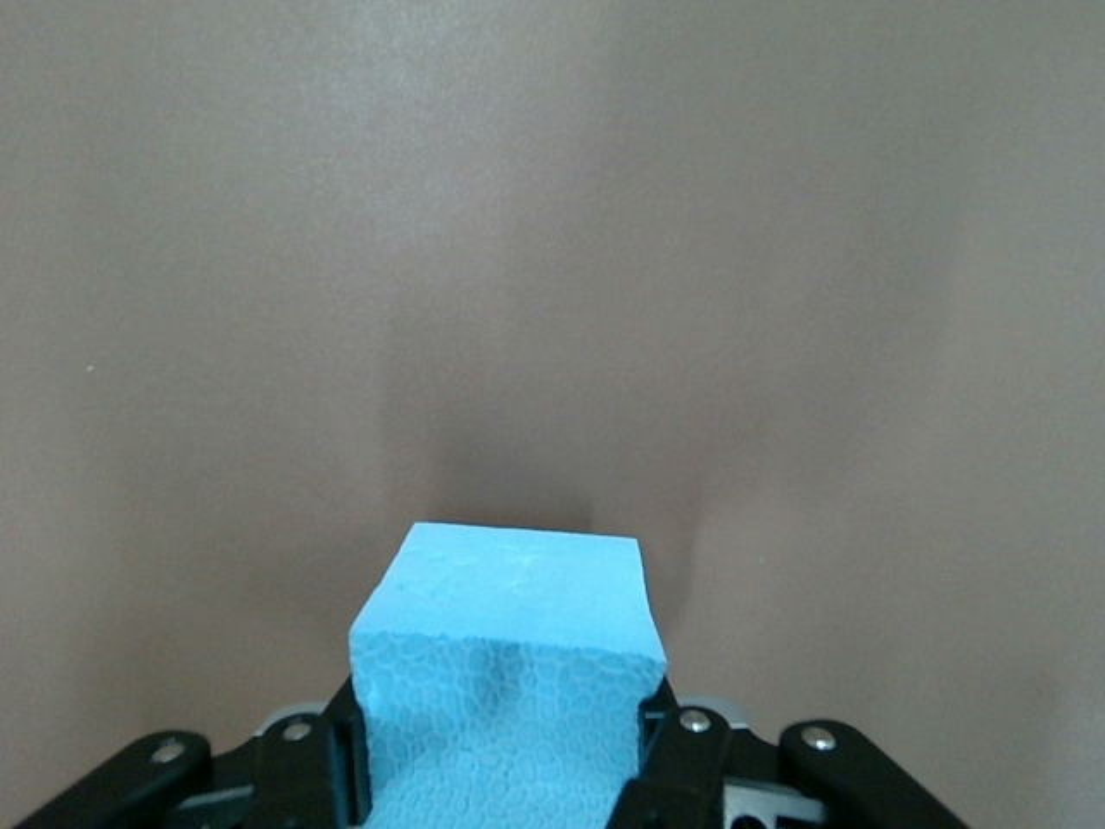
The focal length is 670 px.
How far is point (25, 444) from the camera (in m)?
0.18
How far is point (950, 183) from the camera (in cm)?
17.2
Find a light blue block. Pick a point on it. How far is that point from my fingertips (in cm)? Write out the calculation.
Where the fingertips would meet: pixel (512, 660), depth ≈ 16.4 cm
Light blue block: pixel (508, 655), depth ≈ 11.9 cm
Ahead = object depth - fingertip depth = 11.9 - 16.4 = -4.5 cm
Right of the fingertips ≈ 0.2 cm
Down from the fingertips ≈ -1.7 cm
Distance = √(ahead² + right² + down²) = √((-4.5)² + 0.2² + (-1.7)²) = 4.8 cm
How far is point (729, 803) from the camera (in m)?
0.09
